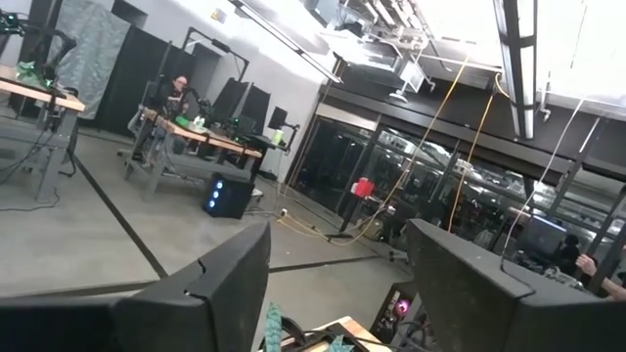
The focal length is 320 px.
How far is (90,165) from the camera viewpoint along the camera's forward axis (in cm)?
363.5

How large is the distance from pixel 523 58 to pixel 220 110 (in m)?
3.023

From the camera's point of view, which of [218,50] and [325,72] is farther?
[325,72]

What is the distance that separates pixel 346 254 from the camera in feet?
14.046

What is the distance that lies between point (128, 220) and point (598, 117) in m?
4.990

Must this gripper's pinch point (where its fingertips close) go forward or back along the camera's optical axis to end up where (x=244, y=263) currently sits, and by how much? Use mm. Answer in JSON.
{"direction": "back", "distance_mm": 34}

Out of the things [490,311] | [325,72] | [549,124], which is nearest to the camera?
[490,311]

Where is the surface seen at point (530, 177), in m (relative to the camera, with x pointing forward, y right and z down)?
(3.851, 2.644, -0.019)

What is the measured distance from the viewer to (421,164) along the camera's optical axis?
15.541 ft

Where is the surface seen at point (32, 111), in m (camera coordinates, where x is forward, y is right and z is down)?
(2.451, -2.209, -0.525)

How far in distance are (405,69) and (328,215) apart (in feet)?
8.892

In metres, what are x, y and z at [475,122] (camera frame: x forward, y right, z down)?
(4.345, 2.216, -0.777)

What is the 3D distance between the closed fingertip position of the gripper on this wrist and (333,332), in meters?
0.814

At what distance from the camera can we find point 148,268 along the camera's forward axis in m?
2.267

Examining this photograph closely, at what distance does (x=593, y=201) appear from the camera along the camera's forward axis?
339.7 centimetres

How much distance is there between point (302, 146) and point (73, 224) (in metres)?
4.236

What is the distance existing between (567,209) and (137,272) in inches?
167.88

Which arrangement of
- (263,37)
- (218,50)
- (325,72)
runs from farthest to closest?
(325,72) > (263,37) > (218,50)

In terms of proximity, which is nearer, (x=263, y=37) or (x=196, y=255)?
(x=196, y=255)

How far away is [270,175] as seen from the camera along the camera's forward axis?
6117 millimetres

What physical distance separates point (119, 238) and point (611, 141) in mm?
4899

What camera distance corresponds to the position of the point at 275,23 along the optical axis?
183.51 inches

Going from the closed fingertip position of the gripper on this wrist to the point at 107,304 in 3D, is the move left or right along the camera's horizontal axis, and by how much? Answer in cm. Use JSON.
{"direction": "left", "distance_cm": 3.3}

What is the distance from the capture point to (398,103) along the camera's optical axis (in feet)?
16.794

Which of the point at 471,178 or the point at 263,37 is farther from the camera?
the point at 263,37

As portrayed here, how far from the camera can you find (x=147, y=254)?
7.955 ft

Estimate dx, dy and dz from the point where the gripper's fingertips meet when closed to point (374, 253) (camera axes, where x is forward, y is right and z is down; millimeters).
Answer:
(4774, 899, 1133)
